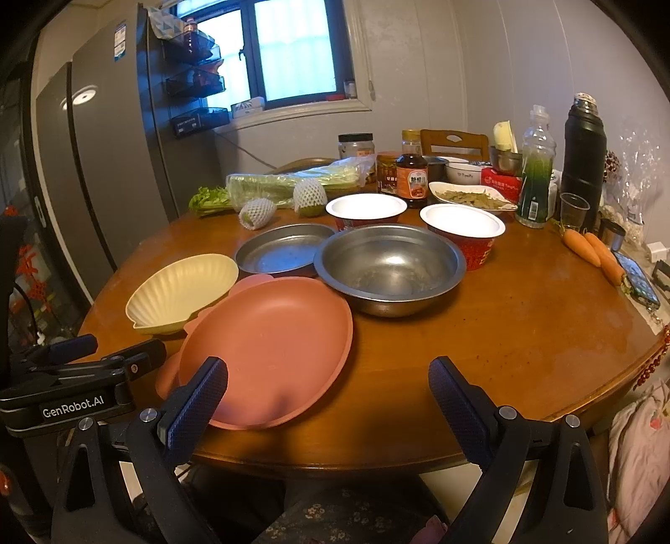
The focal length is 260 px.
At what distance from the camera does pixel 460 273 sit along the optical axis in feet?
0.675

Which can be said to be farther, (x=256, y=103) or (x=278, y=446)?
(x=256, y=103)

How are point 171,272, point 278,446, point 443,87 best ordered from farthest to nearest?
point 443,87 → point 171,272 → point 278,446

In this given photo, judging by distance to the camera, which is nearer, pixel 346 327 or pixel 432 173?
pixel 346 327

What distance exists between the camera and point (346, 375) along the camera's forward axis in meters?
0.188

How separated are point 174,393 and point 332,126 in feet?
5.016

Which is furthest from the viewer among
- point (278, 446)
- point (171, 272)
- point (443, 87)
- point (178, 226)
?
point (443, 87)

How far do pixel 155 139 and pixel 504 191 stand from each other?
3.811 feet

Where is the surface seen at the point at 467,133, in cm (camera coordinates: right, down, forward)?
(74.6, -83.3, 108.2)

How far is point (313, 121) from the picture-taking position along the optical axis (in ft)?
4.102

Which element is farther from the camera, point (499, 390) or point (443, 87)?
point (443, 87)

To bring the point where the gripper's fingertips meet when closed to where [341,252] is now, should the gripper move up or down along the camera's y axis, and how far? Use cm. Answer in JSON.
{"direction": "up", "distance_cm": 7.3}

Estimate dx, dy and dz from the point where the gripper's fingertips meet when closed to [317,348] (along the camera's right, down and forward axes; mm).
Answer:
(-11, 13, 72)

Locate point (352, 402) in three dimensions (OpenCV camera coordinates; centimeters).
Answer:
(1.5, 8.2, 16.8)

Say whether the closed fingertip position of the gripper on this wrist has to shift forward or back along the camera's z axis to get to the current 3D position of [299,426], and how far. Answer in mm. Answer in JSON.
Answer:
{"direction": "forward", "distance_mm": 26}

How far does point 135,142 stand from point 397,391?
1.120 meters

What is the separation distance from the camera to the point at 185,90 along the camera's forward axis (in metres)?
0.768

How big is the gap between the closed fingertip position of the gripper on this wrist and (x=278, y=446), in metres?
0.079

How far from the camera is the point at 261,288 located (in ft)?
0.807

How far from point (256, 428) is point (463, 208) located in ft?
1.137

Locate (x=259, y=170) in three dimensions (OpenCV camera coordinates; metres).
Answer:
(-0.423, -0.695, 1.398)

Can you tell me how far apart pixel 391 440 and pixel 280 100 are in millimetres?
1656

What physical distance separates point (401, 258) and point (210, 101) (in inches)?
64.66

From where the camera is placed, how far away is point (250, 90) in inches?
46.71

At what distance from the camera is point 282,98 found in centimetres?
123.1

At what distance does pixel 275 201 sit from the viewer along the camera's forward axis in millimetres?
508

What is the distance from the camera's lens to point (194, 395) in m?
0.077
